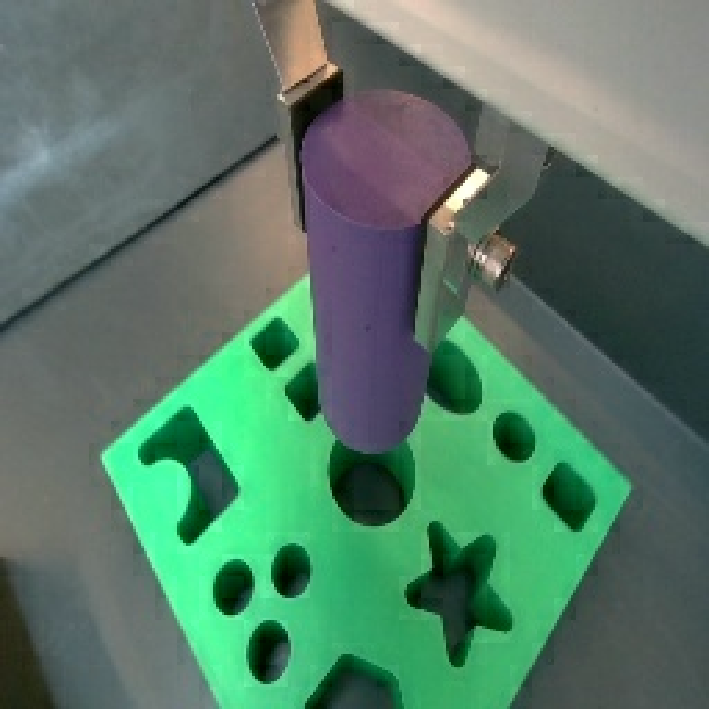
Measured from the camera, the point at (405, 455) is 27.4 centimeters away.
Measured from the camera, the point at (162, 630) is 26.5 centimeters away.
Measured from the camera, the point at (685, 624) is 26.7 centimeters away.
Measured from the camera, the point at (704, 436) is 32.0 centimeters away.
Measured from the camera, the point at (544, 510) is 24.9 centimeters away.
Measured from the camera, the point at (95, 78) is 39.1 centimeters away.
